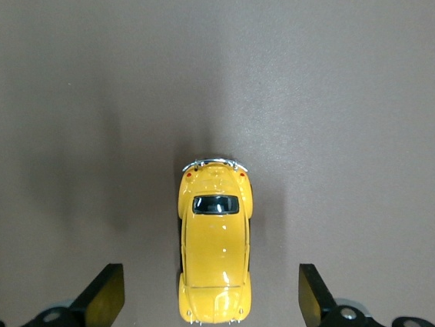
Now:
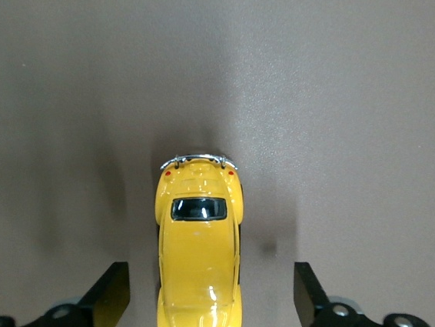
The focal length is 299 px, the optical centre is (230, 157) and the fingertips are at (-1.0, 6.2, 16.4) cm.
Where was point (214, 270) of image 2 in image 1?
[227, 257]
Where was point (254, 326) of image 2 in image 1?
[261, 308]
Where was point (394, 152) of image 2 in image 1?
[385, 156]
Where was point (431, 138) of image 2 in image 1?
[419, 143]
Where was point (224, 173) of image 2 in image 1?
[236, 175]
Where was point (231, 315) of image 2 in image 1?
[242, 297]
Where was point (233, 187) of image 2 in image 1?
[244, 186]
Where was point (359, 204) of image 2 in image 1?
[354, 202]
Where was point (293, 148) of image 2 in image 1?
[295, 153]
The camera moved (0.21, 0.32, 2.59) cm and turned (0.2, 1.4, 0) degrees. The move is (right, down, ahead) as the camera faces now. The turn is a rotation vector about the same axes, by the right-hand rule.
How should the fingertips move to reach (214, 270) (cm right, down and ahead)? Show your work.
Match in image 1: (227, 257)
Lens distortion: small, but the parallax is too slight for a reliable depth
Estimated depth ≈ 13.8 cm
Right of the camera = (x − centre x) × depth ÷ focal length = (214 − 230) × 13.8 ÷ 299 = -0.7 cm
Down from the camera = (y − centre y) × depth ÷ focal length = (270 − 157) × 13.8 ÷ 299 = 5.2 cm
Offset = (right, down, depth) − fingertips = (-0.7, 5.2, 13.8) − (-1.0, 6.2, 16.4) = (0.3, -1.0, -2.6) cm
Between the fingers? maybe
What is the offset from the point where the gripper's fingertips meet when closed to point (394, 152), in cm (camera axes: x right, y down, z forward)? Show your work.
Match in image 1: (385, 156)
Lens distortion: small
With the camera's turn undone = (385, 156) rotated by (-0.2, -1.4, 0) degrees = (376, 157)
Parallax in x = 376 − 394 = -18 px
Pixels from centre = 376 − 230 = 146 px
Depth = (focal length × move right − pixels from centre × move ahead) ÷ parallax = (299 × 0.21 − 146 × 2.59) ÷ (-18) = (62.79 − 378.14) ÷ (-18) = -315.35 ÷ (-18) = 17.5 cm
Right of the camera = (x − centre x) × depth ÷ focal length = (394 − 230) × 17.5 ÷ 299 = 9.6 cm
Down from the camera = (y − centre y) × depth ÷ focal length = (152 − 157) × 17.5 ÷ 299 = -0.3 cm
Offset = (right, down, depth) − fingertips = (9.6, -0.3, 17.5) − (-1.0, 6.2, 16.4) = (10.6, -6.5, 1.1) cm
Between the fingers? no
